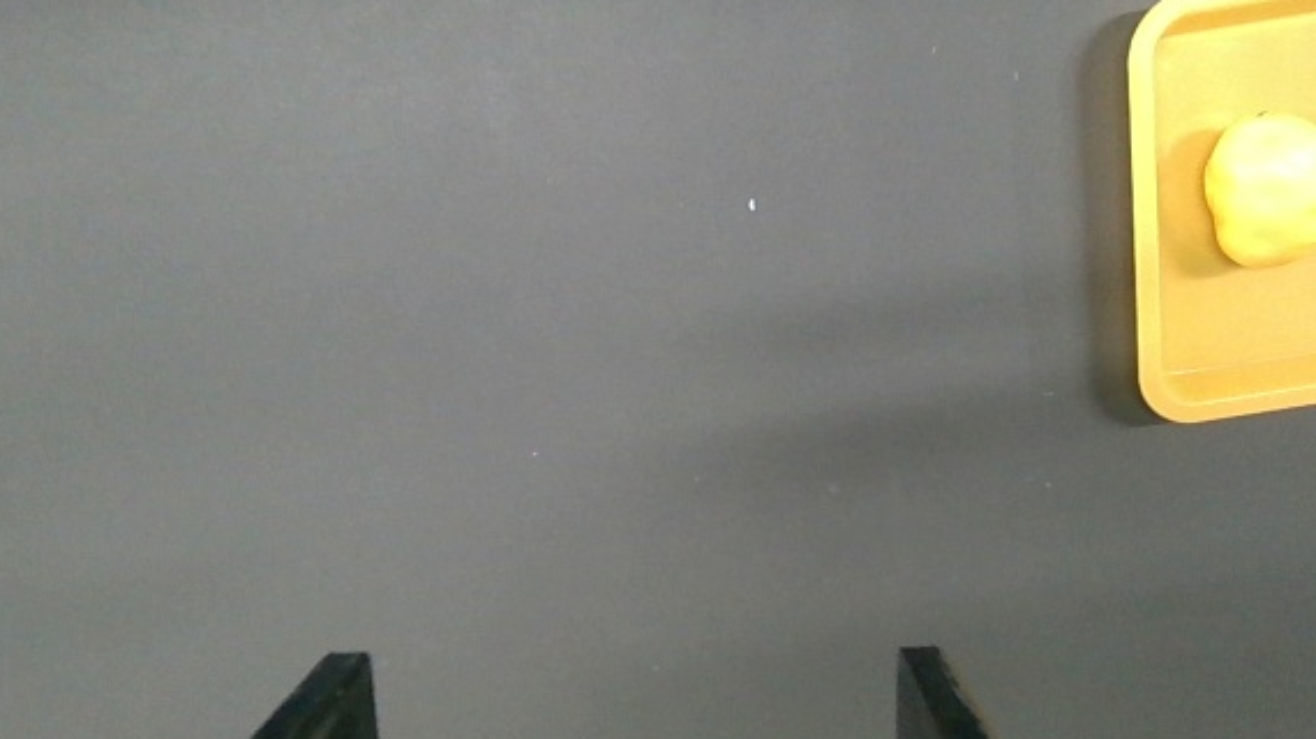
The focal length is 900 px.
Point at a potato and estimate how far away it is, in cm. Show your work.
Location: (1270, 190)
Opposite edges: (1252, 116), (1292, 256)
Size in the image = sqrt((1292 - 1252)**2 + (256 - 116)**2) = 146 px
Real size ~ 8.5 cm
Depth = focal length * real size / size in the image = 900 * 8.5 / 146 = 52.4 cm
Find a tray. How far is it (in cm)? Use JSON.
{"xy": [1277, 372], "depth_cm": 57.8}
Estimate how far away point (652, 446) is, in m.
0.599
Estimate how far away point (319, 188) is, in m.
0.555
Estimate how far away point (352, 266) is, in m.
0.568
